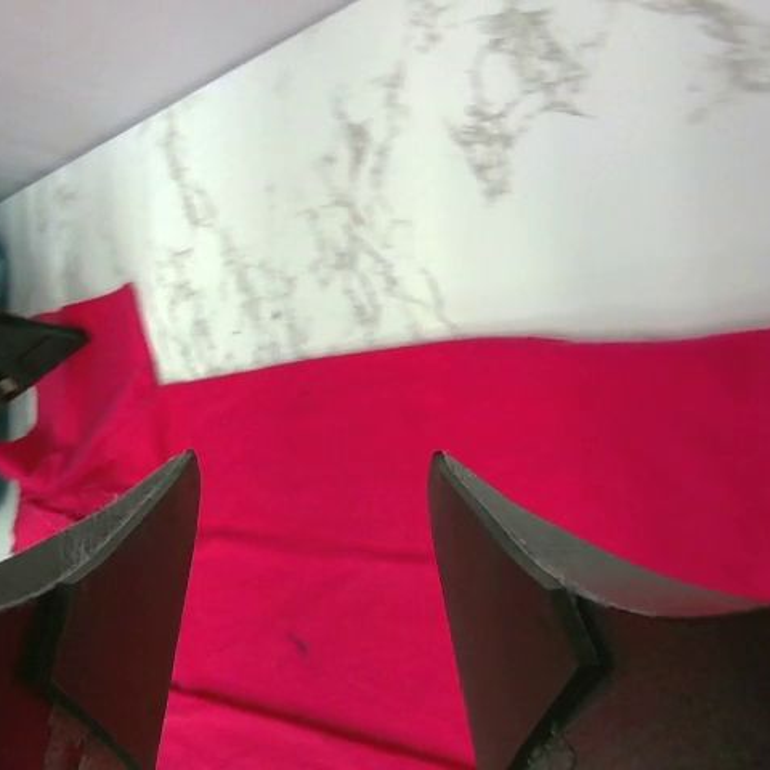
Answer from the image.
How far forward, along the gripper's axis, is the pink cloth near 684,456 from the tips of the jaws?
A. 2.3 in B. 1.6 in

A. 2.3 in

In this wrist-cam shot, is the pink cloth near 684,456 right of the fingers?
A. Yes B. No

A. Yes

